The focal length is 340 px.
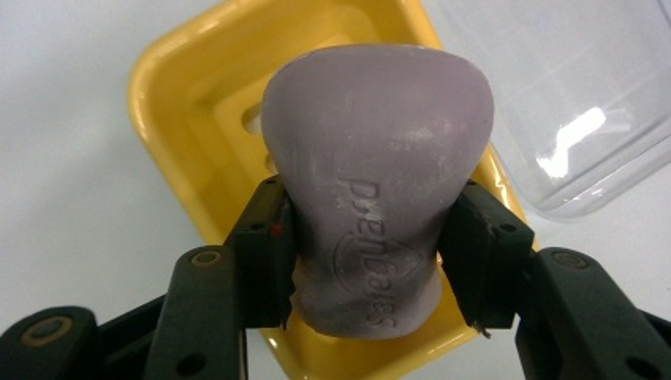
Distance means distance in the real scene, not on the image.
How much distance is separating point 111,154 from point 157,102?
0.049m

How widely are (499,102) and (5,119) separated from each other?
7.54 inches

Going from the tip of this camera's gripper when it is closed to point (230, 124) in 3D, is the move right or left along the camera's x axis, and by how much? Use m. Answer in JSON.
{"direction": "left", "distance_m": 0.048}

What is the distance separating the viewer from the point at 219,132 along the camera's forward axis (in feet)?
0.404

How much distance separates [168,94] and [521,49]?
13.1 centimetres

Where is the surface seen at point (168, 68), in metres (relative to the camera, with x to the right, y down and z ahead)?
(-0.048, -0.035, 0.098)

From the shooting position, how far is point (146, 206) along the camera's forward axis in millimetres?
136

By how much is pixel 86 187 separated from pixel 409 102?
0.132 m

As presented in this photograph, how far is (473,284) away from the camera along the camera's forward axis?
0.252 feet

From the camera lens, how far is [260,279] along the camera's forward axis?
0.242 ft

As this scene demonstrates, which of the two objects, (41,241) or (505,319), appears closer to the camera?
(505,319)

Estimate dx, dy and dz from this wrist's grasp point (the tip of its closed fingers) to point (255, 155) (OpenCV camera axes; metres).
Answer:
(-0.039, -0.020, 0.013)

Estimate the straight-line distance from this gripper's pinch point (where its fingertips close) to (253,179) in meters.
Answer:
0.044

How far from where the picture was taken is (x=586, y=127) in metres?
0.139

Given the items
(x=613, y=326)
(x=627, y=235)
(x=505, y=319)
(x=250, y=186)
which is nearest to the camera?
(x=613, y=326)

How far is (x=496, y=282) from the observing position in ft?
0.239

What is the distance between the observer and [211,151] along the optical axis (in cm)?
11.9

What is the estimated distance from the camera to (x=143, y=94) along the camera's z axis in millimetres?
96

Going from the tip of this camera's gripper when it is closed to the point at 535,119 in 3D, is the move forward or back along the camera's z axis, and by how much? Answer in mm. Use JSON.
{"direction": "forward", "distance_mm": 25}

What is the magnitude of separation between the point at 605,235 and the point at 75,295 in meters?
0.225

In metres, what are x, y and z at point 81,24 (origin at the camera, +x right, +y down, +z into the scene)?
(-0.095, -0.062, 0.127)

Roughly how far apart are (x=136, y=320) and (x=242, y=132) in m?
0.074

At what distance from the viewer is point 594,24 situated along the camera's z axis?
0.441 feet

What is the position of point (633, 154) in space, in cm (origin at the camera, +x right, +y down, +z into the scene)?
(12.4, -1.5, 14.2)

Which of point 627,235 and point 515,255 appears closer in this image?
point 515,255

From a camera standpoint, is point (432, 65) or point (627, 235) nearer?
point (432, 65)

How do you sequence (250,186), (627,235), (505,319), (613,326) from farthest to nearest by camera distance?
1. (627,235)
2. (250,186)
3. (505,319)
4. (613,326)
